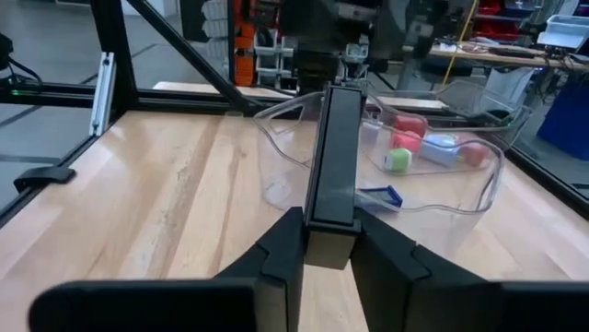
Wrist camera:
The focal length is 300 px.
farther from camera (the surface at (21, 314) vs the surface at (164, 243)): the surface at (164, 243)
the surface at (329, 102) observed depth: 11.6 cm
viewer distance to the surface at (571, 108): 259.4 cm
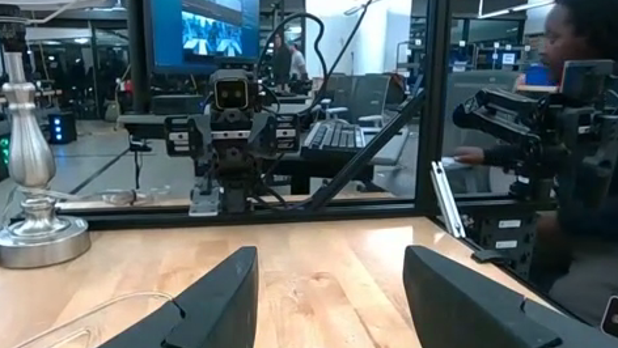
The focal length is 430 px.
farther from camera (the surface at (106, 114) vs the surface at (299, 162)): the surface at (106, 114)
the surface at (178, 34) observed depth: 114.3 cm
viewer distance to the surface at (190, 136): 57.0 cm
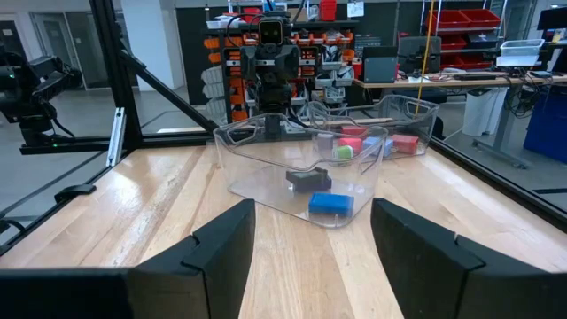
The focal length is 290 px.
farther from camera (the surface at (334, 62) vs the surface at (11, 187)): the surface at (11, 187)
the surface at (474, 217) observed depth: 39.9 cm
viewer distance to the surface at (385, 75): 222.0 cm
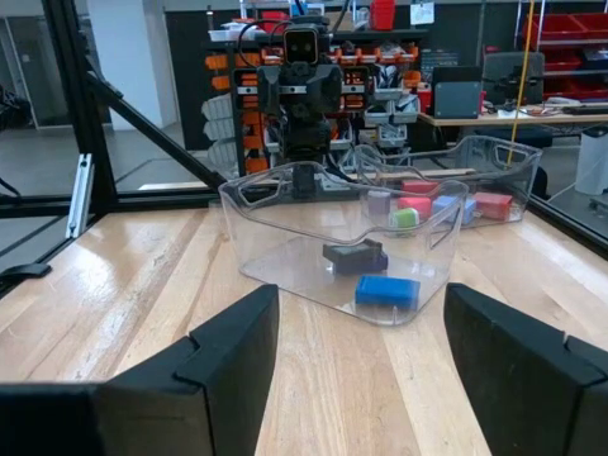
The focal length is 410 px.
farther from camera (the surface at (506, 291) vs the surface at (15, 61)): the surface at (15, 61)
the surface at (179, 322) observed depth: 41.0 cm
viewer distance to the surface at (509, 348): 7.2 cm
